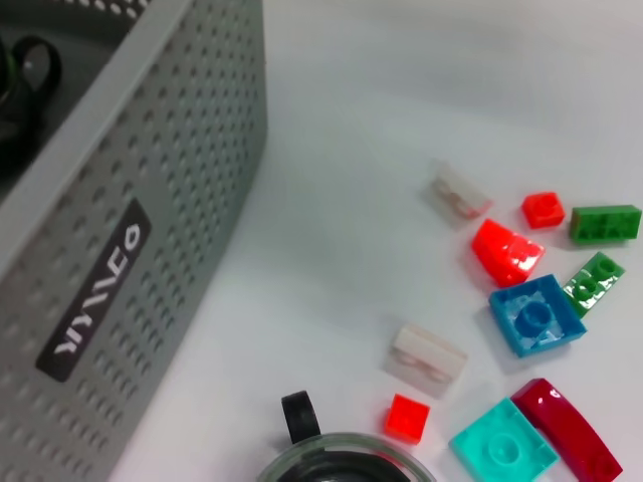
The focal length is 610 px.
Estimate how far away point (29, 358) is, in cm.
16.3
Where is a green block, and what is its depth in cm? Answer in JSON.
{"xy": [593, 281], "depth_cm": 29.7}
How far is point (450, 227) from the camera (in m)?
0.32
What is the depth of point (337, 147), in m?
0.34
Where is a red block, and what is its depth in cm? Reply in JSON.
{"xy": [539, 401], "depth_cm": 26.2}
